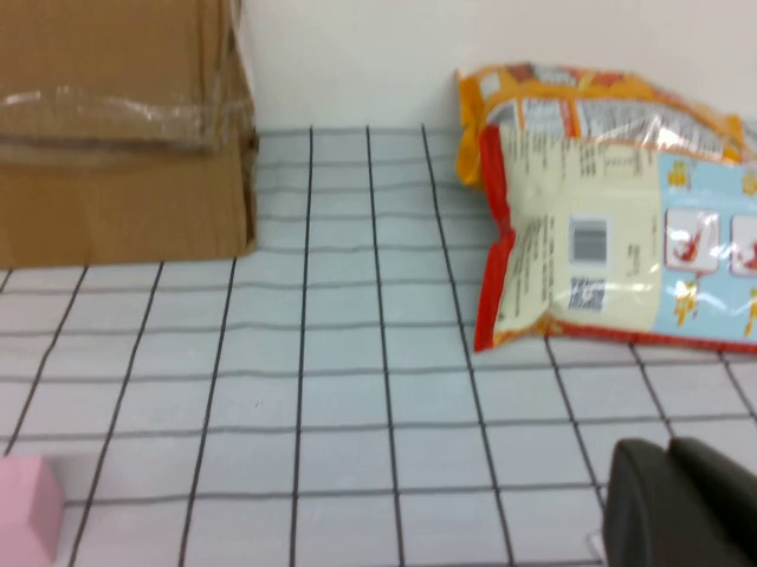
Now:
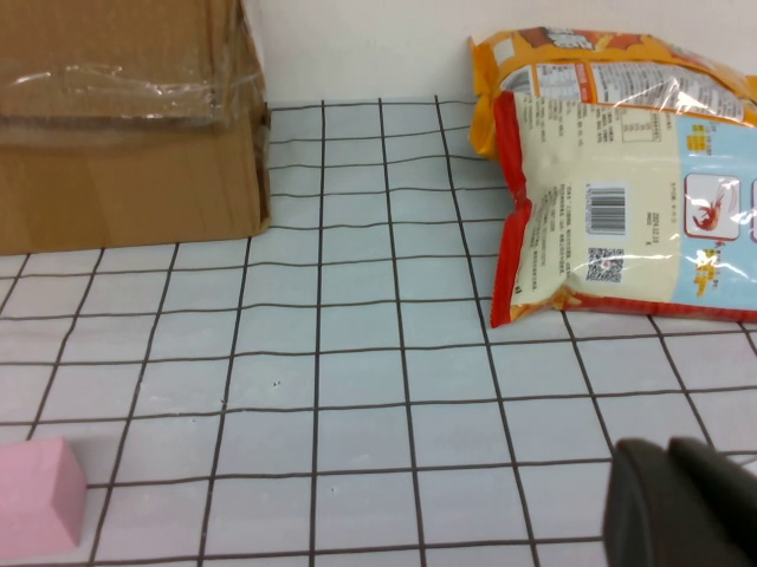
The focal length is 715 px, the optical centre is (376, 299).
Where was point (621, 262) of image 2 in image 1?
[602, 292]
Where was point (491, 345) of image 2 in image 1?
[474, 370]
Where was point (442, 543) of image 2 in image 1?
[423, 565]
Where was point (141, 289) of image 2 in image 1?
[124, 307]
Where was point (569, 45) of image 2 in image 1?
[554, 81]
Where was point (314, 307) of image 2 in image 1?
[298, 329]
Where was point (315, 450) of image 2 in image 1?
[296, 471]
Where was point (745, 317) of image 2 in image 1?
[724, 347]
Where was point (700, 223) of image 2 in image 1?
[680, 256]
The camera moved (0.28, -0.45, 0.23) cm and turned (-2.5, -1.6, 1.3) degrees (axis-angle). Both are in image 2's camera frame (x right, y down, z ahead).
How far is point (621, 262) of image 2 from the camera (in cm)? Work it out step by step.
Same point in image 1: (602, 292)
Lens distortion: small
Corrected for the turn = (602, 292) rotated by (2.5, 1.6, -1.3) degrees = (624, 255)
Parallax in y = 255 - 262 = -7 px, too small to triangulate
Depth by eye ≈ 39.8 cm
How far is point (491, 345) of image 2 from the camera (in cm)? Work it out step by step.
Same point in image 1: (474, 370)
Lens distortion: small
Corrected for the turn = (474, 370) rotated by (2.5, 1.6, -1.3) degrees = (495, 336)
Parallax in y = 336 - 345 = -9 px, too small to triangulate
Depth by eye ≈ 41.7 cm
